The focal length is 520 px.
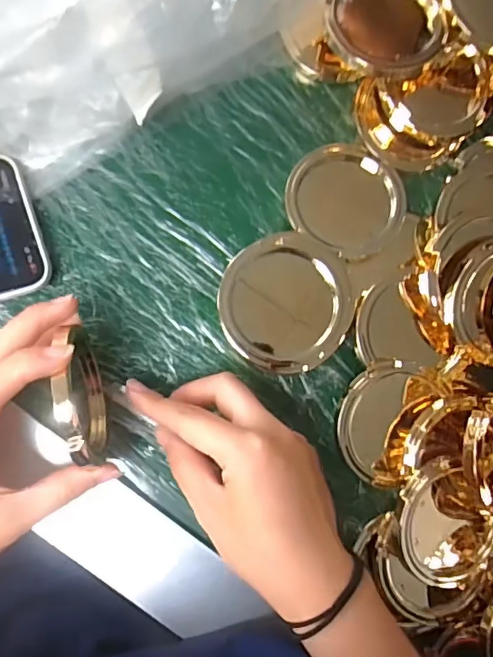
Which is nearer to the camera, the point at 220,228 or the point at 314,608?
the point at 314,608

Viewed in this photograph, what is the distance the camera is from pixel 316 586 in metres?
0.243

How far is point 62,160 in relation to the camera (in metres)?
0.305

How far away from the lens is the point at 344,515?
31.5cm

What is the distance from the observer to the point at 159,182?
31.5 cm

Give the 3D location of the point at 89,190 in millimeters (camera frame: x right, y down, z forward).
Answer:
(-93, -82, 309)

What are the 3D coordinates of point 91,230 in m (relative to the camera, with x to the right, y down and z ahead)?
(-0.091, -0.058, 0.308)

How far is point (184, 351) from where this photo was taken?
311 millimetres

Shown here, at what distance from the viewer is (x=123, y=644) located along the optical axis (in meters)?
0.295

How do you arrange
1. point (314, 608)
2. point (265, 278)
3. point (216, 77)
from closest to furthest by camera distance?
point (314, 608) < point (265, 278) < point (216, 77)

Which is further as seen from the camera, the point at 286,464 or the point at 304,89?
the point at 304,89

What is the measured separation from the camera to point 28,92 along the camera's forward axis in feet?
0.816

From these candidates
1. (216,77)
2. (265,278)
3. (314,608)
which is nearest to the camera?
(314,608)

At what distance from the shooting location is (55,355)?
226mm

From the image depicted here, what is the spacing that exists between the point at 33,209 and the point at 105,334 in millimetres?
82

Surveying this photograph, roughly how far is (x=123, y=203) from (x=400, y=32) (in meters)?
0.190

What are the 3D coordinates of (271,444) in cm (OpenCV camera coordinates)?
(1.2, 5.6, 25.0)

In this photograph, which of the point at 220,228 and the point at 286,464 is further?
the point at 220,228

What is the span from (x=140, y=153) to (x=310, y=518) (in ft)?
0.745

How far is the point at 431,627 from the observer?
1.022 ft

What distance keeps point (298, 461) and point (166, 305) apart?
0.397 feet

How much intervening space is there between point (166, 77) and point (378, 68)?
0.126m

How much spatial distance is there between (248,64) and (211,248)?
11.7 centimetres
